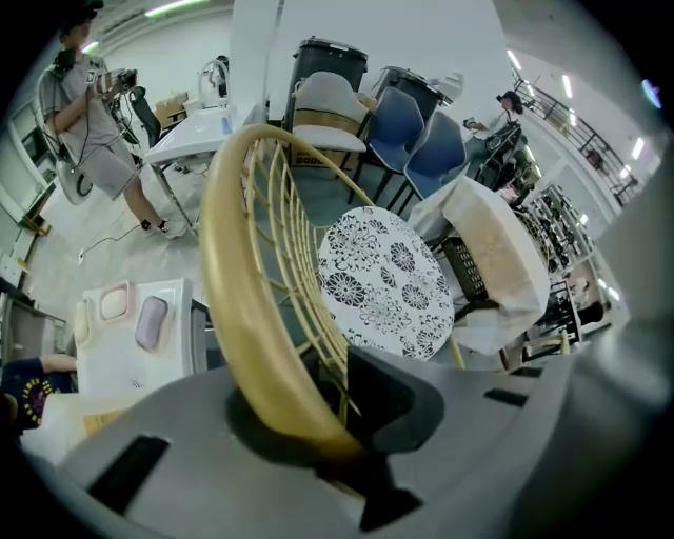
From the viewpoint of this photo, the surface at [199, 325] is 10 in away.
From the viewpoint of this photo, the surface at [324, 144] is 27 in away.
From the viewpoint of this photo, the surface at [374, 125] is 31 in away.
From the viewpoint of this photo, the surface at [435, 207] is 25 in away.
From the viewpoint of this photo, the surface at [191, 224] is 31 in away.
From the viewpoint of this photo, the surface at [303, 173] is 48 in away.
